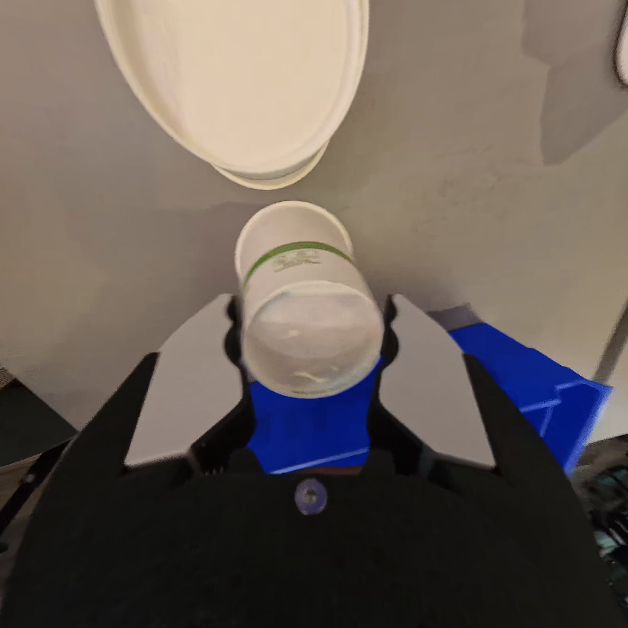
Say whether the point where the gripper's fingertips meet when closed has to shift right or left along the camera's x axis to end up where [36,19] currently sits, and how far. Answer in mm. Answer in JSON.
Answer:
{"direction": "left", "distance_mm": 133}

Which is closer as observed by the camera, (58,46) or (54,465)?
(58,46)

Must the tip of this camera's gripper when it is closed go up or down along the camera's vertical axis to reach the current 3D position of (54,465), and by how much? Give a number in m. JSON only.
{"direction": "down", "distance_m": 0.324}

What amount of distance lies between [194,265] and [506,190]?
0.24 metres

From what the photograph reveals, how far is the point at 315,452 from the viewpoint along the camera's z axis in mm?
174

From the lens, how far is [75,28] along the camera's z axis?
0.428 ft

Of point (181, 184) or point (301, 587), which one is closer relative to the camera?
point (301, 587)

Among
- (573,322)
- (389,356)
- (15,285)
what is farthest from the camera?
(573,322)

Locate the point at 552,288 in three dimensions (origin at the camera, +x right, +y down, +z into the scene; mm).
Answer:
(230, -24, 254)

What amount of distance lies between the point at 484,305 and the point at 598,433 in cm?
37.0

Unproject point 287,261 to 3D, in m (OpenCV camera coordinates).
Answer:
(-0.011, -0.022, 0.110)

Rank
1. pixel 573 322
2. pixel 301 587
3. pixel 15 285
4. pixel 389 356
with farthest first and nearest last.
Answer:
pixel 573 322 > pixel 15 285 > pixel 389 356 > pixel 301 587

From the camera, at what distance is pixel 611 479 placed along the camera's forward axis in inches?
90.08

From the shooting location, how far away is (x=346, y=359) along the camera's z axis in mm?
116

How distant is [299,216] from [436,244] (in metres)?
0.12

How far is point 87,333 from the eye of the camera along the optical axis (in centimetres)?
21.3

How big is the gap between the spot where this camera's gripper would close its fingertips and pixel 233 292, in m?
0.10

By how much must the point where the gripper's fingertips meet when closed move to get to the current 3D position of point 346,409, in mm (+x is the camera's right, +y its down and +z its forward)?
(26, 82, 58)

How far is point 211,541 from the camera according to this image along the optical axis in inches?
1.72

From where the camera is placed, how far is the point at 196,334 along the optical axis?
0.10m

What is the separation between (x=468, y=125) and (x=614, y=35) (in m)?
0.09

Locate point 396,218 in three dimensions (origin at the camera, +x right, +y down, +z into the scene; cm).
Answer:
(6.2, -7.3, 20.0)

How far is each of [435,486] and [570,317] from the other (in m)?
0.33

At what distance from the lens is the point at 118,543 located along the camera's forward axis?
4.3 cm

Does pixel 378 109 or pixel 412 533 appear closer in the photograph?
pixel 412 533

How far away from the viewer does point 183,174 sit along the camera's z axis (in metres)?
0.17

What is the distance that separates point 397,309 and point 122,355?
0.23 meters
